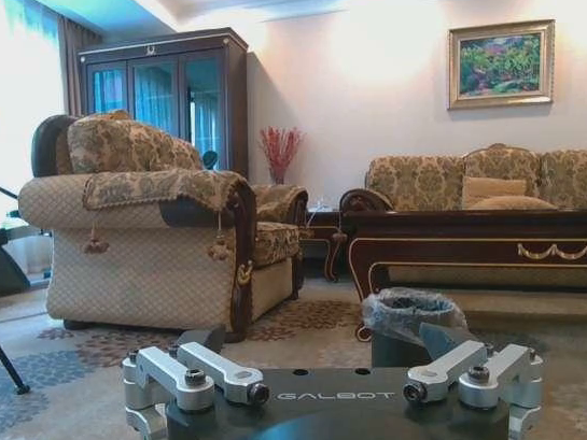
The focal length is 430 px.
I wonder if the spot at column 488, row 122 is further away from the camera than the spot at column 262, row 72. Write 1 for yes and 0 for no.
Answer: 0
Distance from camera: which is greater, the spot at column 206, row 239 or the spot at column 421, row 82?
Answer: I'd go with the spot at column 421, row 82.
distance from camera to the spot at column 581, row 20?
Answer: I'd say 3.23 m.
